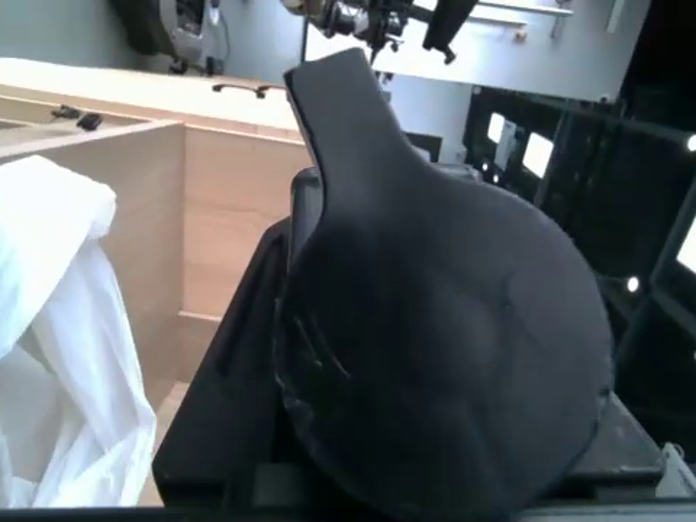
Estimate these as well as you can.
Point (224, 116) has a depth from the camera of 73.0 cm.
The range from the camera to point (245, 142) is 72.7 cm.
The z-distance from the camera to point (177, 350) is 84.3 cm.
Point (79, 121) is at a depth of 54.4 cm.
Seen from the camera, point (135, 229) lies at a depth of 60.9 cm.
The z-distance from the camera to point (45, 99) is 71.6 cm.
